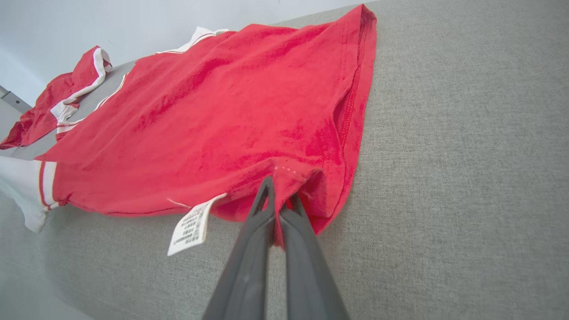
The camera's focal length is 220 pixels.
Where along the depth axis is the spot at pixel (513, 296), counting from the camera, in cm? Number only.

10.3

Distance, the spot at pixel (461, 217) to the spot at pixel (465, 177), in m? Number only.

0.027

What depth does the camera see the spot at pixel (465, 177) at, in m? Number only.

0.135

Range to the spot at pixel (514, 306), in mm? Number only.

102

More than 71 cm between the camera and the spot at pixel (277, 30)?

No

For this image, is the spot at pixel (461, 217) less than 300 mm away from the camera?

Yes

